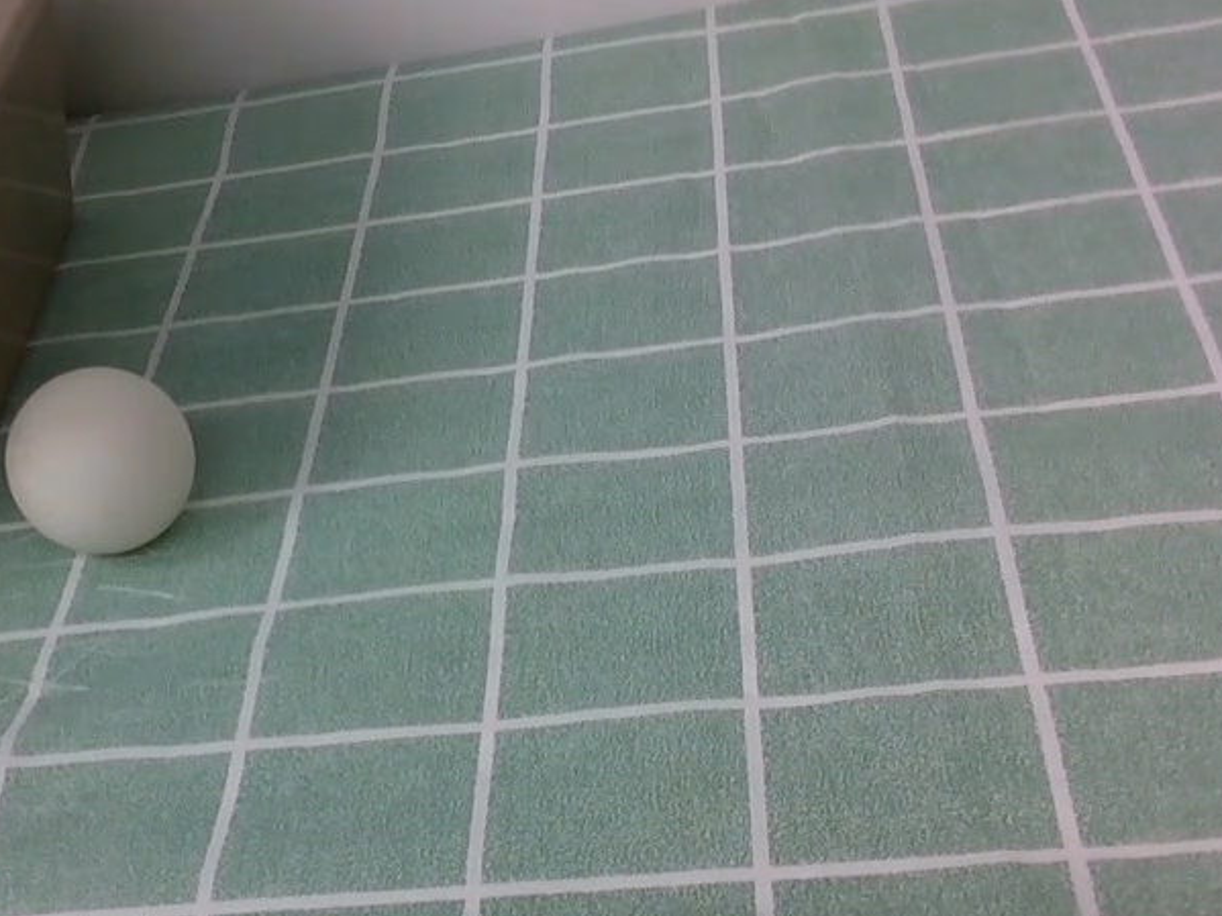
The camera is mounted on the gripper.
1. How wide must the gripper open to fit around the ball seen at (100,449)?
39 mm
